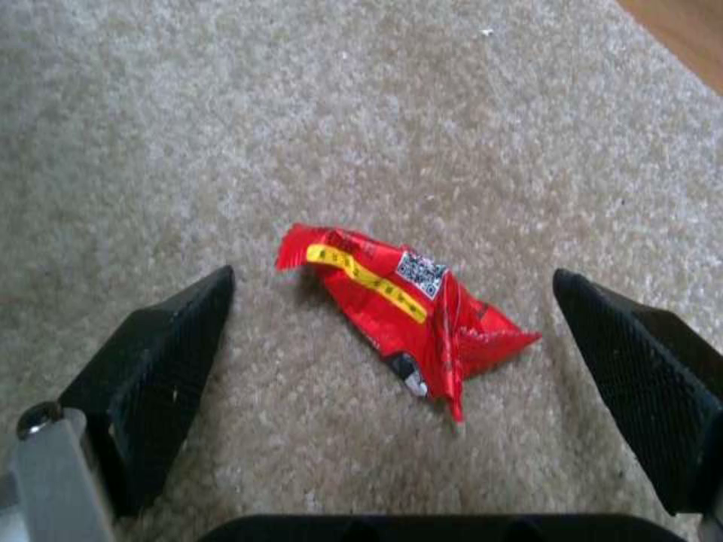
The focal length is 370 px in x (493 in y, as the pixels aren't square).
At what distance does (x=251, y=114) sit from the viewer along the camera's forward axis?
0.151 m

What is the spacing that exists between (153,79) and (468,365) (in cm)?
14.7

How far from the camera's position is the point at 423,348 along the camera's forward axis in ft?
0.357

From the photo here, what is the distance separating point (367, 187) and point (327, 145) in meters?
0.022

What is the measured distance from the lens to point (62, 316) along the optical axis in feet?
0.352

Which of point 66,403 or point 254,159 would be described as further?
point 254,159

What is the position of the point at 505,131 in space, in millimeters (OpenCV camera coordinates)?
(69, -50, 176)

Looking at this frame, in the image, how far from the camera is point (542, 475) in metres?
0.113

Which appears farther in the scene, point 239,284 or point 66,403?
point 239,284

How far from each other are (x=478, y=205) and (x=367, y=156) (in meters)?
0.048

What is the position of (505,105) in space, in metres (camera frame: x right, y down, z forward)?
(0.072, -0.062, 0.184)

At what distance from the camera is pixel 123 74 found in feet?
0.486

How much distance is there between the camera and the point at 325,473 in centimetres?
10.3

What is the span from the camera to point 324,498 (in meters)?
0.101

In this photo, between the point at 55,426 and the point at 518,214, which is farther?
the point at 518,214

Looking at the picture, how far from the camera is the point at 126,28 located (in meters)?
0.159

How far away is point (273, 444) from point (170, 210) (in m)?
0.071
